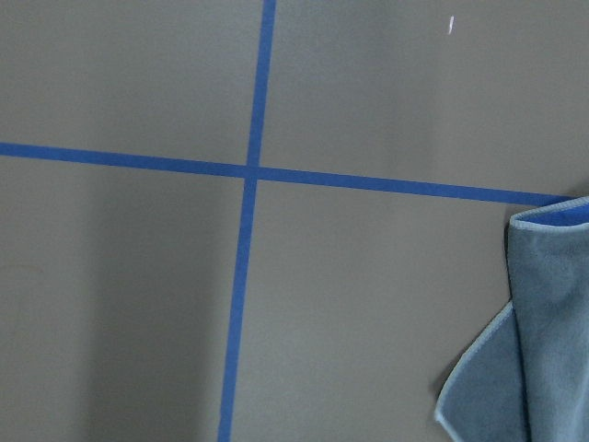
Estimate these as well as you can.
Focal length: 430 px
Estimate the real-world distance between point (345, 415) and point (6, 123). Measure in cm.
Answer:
35.1 cm
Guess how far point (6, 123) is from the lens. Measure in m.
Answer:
0.330 m
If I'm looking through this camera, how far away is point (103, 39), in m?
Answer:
0.333 m
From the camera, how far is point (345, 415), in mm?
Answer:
337 mm
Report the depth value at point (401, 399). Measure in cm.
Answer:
33.9 cm
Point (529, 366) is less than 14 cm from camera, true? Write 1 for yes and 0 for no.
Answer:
0
